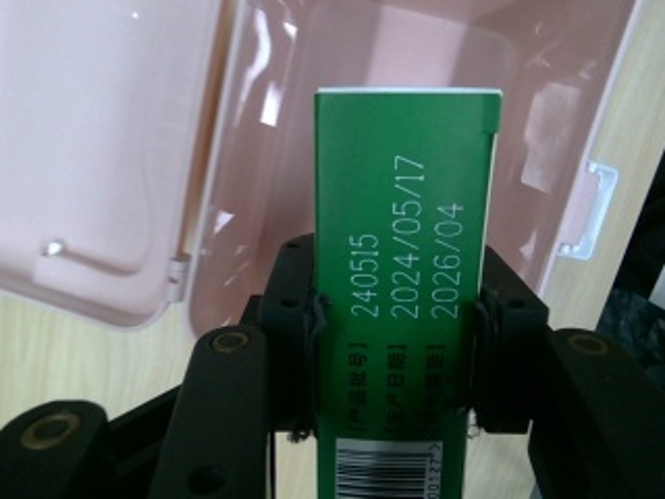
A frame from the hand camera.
What's the camera's distance to the green carton near 406,292? (in cm) Number only. Answer: 8.2
Please report the distance between the lens and the white latch near 595,208. (in cm) Number only. Answer: 20.8
I need the actual distance from the green carton near 406,292 to the white latch near 595,208, not the on-screen one. (in cm) Number only. Answer: 16.9
